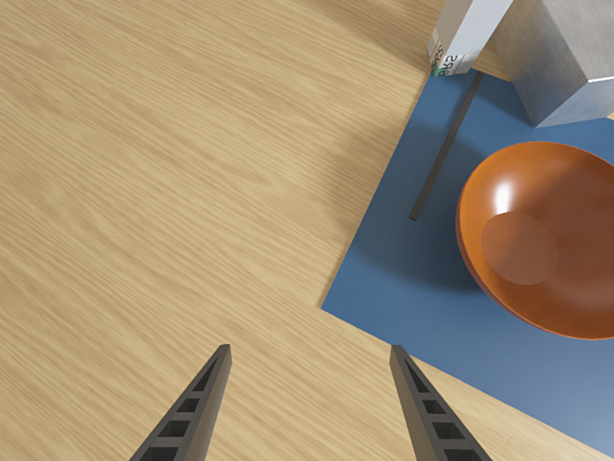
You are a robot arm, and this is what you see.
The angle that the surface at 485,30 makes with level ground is 90°.
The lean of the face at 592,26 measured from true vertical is 90°.
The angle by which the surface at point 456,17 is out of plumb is 0°.
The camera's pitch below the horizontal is 72°.
